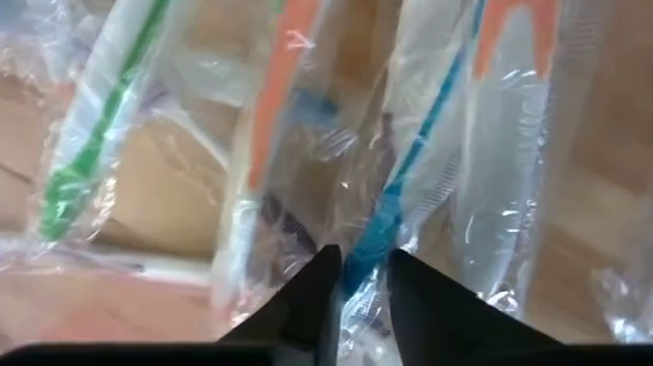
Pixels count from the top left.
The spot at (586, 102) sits 9 cm from the camera.
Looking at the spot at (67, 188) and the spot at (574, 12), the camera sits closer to the spot at (574, 12).
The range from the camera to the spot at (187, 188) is 14 cm.
